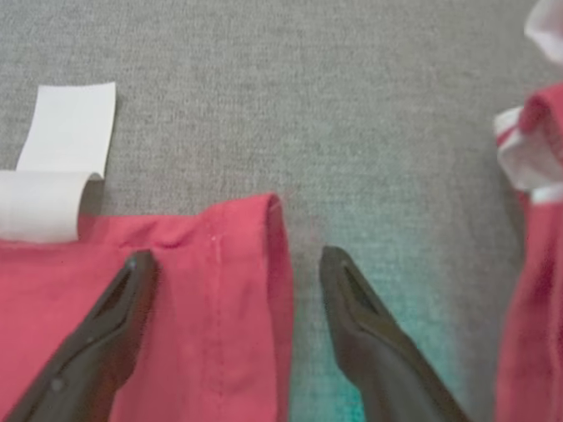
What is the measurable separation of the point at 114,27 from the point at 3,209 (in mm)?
84

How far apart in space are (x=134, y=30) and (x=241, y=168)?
0.071 meters

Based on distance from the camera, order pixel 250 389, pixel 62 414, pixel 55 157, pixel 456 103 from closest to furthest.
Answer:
pixel 62 414, pixel 250 389, pixel 55 157, pixel 456 103

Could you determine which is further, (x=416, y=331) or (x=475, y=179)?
(x=475, y=179)

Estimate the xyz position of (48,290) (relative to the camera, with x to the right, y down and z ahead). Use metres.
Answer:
(-0.056, 0.019, 0.093)

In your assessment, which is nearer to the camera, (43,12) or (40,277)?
(40,277)

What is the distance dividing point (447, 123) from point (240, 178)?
0.215 ft

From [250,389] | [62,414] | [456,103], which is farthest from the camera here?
[456,103]

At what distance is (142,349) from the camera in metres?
0.089

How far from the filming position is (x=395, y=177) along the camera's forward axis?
0.121 m

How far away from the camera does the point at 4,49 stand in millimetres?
134

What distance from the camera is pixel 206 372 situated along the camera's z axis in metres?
0.087

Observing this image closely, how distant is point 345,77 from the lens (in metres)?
0.138

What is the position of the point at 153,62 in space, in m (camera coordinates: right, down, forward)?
(-0.043, -0.050, 0.135)

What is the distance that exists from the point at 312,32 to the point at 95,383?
13.0cm

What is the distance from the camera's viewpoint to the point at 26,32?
140 mm

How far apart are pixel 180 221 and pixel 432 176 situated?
72mm

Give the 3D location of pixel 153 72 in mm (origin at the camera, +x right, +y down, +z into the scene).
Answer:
(-42, -46, 133)

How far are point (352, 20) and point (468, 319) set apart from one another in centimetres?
10.8

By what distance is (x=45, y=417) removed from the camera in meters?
0.058

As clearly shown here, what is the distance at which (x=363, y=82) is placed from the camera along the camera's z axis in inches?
5.40

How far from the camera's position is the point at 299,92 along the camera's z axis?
133 mm

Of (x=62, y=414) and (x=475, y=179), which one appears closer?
(x=62, y=414)
